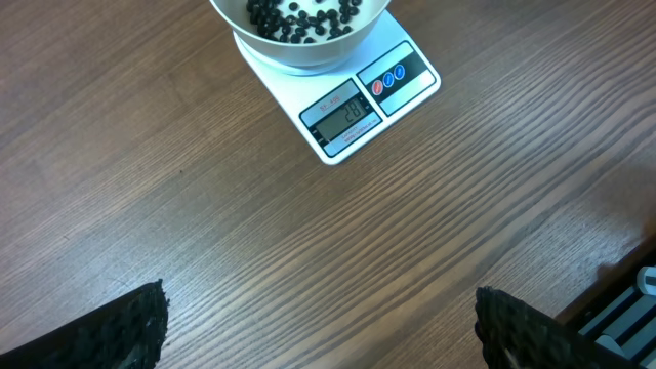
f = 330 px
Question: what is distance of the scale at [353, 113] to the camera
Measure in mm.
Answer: The scale at [353, 113] lies at roughly 333 mm from the camera.

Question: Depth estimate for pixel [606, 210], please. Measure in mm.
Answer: The camera is separated from pixel [606, 210] by 338 mm.

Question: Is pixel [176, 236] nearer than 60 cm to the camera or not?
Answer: Yes

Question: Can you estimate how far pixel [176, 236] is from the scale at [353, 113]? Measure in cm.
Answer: The real-world distance between the scale at [353, 113] and pixel [176, 236] is approximately 21.4 cm.

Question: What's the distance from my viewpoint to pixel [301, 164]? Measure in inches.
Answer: The depth of pixel [301, 164] is 13.5 in.

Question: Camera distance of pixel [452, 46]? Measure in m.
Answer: The estimated depth of pixel [452, 46] from the camera is 0.368 m.

